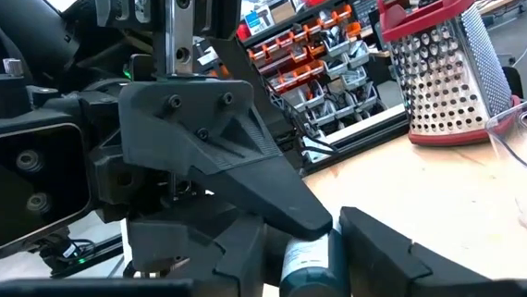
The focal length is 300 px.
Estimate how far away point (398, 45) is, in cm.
45.4
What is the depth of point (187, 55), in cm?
12.5
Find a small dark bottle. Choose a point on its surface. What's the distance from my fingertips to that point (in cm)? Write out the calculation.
Where the fingertips would meet: pixel (301, 217), depth ≈ 10.9 cm
Small dark bottle: pixel (314, 290), depth ≈ 7.7 cm
Forward = object depth − fingertip depth = 7.7 − 10.9 = -3.2 cm
Right of the fingertips ≈ 0.0 cm
Down from the fingertips ≈ 1.4 cm
Total distance = √(forward² + right² + down²) = √((-3.2)² + 0.0² + 1.4²) = 3.5 cm
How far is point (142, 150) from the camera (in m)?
0.109
